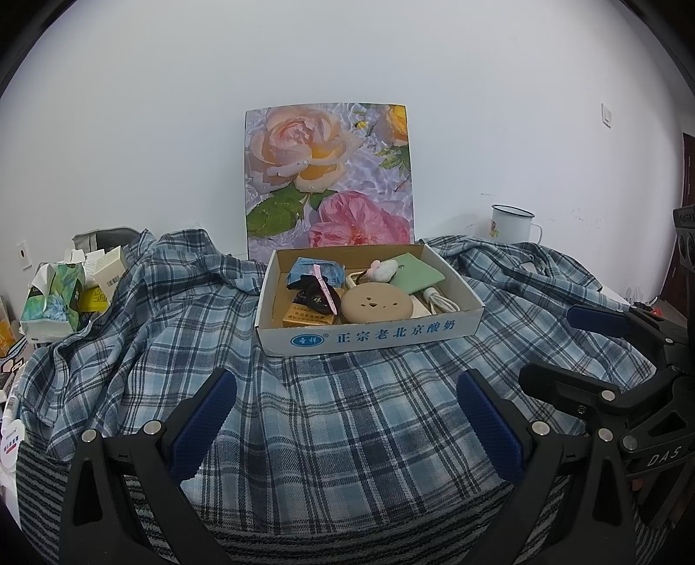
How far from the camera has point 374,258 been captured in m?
0.415

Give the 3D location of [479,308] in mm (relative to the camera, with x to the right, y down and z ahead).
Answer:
(144, 17, 265)

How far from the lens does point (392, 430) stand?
0.615ft

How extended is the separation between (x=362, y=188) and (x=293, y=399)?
36.4 cm

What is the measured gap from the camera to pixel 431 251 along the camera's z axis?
39.5 centimetres

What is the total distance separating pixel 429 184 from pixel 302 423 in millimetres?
546

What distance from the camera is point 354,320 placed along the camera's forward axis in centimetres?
27.7

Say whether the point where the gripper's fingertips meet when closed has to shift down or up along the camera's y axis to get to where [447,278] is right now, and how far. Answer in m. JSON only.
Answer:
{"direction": "up", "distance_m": 0.055}

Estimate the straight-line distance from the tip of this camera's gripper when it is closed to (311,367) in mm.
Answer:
129

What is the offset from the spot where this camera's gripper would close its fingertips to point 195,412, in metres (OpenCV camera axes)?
(-0.047, 0.002, -0.064)

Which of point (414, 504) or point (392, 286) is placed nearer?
point (414, 504)

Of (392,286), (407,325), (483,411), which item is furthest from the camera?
(392,286)

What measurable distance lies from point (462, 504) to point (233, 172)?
58.5 cm

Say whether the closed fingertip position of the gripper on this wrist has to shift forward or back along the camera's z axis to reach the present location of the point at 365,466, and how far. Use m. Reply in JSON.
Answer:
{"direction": "forward", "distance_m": 0.030}

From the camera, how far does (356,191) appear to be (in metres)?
0.442

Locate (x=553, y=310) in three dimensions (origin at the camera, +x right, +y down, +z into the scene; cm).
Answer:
(29.4, 2.4, 29.9)

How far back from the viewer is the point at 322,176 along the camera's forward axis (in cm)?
43.0

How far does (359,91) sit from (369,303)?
0.436 metres

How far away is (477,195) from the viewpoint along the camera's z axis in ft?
1.901

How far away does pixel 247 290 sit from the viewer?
1.175 ft

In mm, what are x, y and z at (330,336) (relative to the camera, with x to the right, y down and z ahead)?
(-16, 41, 251)

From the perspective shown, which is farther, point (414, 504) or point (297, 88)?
point (297, 88)

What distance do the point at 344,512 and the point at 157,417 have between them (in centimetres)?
18.3

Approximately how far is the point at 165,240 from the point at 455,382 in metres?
0.451

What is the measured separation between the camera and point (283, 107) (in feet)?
1.285

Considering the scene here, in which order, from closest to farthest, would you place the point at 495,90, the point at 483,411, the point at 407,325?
the point at 483,411 < the point at 407,325 < the point at 495,90
